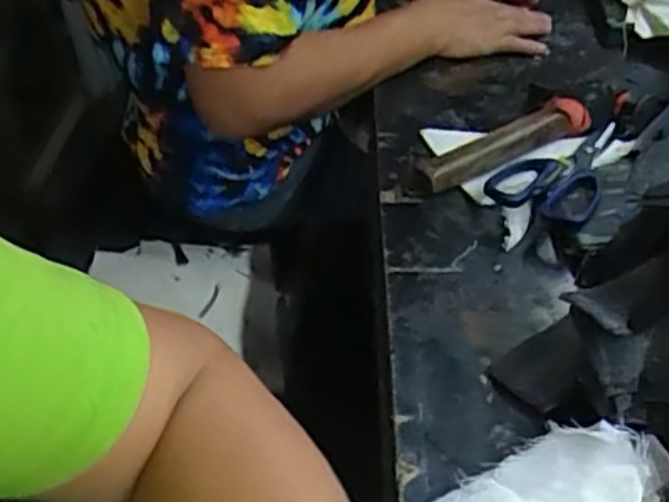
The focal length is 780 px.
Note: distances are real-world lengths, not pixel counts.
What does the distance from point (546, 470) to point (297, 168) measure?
529 mm

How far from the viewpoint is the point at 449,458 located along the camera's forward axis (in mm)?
463

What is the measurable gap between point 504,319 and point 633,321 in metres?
0.14

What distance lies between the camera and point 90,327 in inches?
12.00

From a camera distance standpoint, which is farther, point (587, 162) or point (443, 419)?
point (587, 162)

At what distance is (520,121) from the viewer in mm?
692

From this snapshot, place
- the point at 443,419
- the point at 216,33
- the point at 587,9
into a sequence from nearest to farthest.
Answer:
the point at 443,419 < the point at 216,33 < the point at 587,9

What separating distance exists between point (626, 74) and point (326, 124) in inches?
12.98

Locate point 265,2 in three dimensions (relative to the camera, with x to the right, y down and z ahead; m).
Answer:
(-0.061, -0.218, 0.684)

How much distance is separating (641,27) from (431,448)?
596 mm

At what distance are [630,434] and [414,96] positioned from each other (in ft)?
1.55

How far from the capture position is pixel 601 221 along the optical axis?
0.62m

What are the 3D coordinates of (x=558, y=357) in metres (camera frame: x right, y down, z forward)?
(0.145, 0.069, 0.503)

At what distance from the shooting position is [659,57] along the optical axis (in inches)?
32.66

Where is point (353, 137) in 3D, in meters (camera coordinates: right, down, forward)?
(0.023, -0.133, 0.917)

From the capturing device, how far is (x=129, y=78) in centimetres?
85.1

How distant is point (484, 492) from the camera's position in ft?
1.41

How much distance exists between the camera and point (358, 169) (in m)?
0.91

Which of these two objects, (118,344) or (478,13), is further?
(478,13)

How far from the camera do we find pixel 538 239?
2.016ft

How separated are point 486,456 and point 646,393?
9.7 centimetres

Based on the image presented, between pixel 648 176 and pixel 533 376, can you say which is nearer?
pixel 648 176

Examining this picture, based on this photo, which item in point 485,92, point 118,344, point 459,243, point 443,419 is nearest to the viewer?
point 118,344
